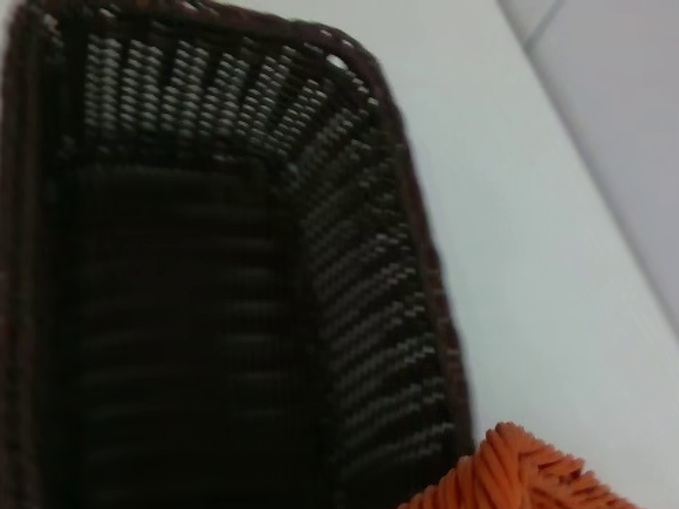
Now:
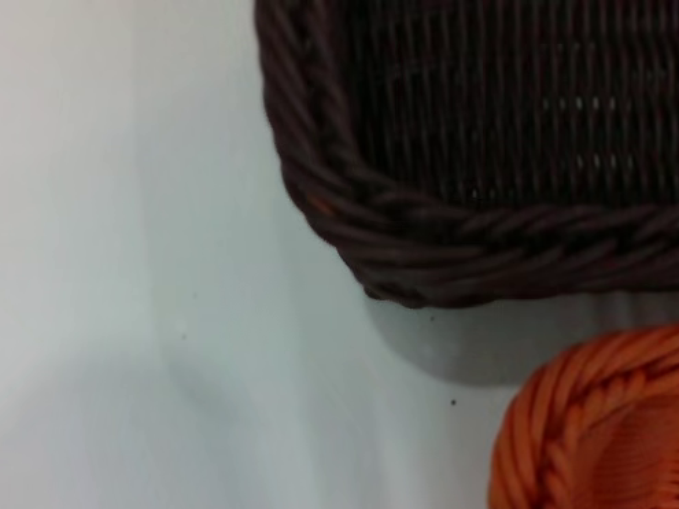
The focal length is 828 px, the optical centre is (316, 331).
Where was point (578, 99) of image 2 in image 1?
[221, 432]
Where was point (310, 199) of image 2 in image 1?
out of view
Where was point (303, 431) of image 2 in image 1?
out of view
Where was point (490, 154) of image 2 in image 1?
[160, 470]
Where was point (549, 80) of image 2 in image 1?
[203, 419]
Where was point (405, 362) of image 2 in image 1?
out of view
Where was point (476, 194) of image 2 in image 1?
[149, 498]
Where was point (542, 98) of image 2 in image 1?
[198, 431]
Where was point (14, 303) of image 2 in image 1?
out of view
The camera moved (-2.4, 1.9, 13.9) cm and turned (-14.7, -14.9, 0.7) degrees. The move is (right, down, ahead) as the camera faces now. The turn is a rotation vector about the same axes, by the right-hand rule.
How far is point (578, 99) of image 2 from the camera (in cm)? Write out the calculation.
Match in image 1: (221, 432)
Lens distortion: small
Corrected for the turn = (221, 432) rotated by (14.7, 14.9, -0.7) degrees = (439, 217)
Parallax in x = 439 - 578 = -139 px
Pixels from centre = 439 - 316 = 123 px
Depth = (focal length × move right - pixels from centre × move ahead) / parallax = (828 × (-2.4) - 123 × 13.9) / (-139) = (-1987.2 - 1709.7) / (-139) = -3696.9 / (-139) = 26.6 cm
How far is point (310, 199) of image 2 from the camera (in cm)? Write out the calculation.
Match in image 1: out of view, so can't triangulate
Estimated depth ≈ 16.2 cm
